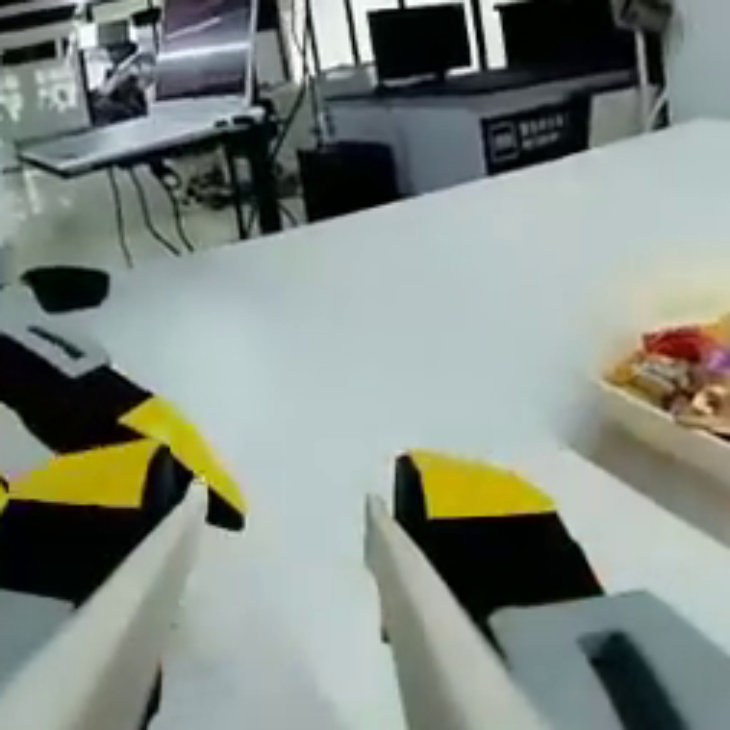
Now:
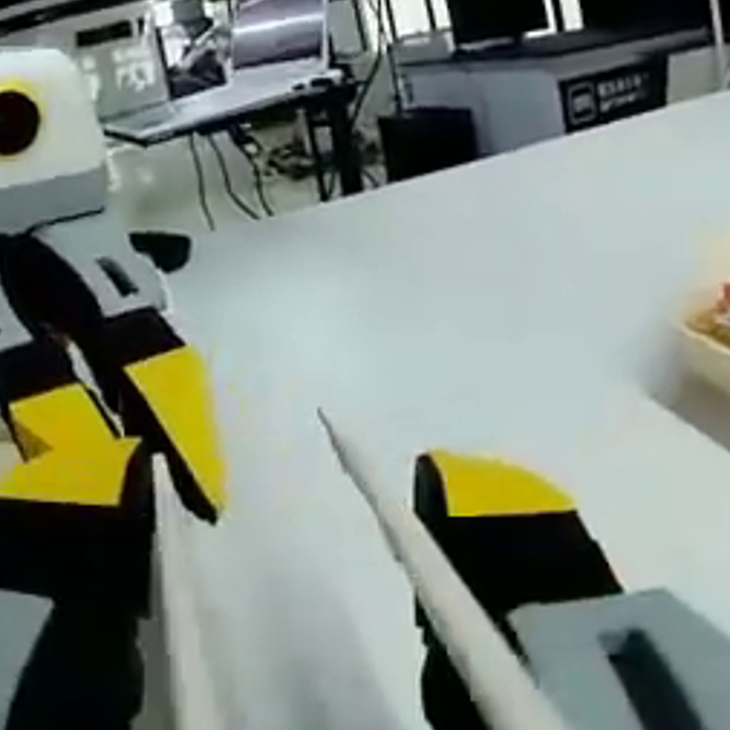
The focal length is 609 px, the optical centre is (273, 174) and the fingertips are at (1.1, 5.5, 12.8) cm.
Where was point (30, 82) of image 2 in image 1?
out of view
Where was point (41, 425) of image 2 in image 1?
out of view
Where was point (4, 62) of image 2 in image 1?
out of view
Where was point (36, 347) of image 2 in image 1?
out of view
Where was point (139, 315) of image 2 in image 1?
[98, 375]
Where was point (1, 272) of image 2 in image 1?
out of view
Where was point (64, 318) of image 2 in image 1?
[0, 383]
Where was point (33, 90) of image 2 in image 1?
out of view
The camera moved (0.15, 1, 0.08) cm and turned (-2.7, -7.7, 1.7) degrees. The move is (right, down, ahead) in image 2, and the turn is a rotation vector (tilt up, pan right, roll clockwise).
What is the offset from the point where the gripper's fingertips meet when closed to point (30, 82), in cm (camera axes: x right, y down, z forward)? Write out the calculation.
In image 1: out of view, so can't triangulate
Depth by eye: about 18.4 cm
Right of the camera: about -7.9 cm
Down from the camera: about -3.0 cm
From the fingertips = (right, down, depth) - fingertips = (-7.9, -3.0, 18.4) - (1.1, 5.5, 12.8) = (-9.0, -8.5, 5.6) cm
Between the fingers? no
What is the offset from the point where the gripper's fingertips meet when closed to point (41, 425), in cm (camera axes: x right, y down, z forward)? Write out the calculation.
In image 1: out of view, so can't triangulate
Depth by eye: about 13.3 cm
Right of the camera: about -5.7 cm
Down from the camera: about 6.2 cm
From the fingertips = (right, down, depth) - fingertips = (-5.7, 6.2, 13.3) - (1.1, 5.5, 12.8) = (-6.8, 0.7, 0.5) cm
Between the fingers? no
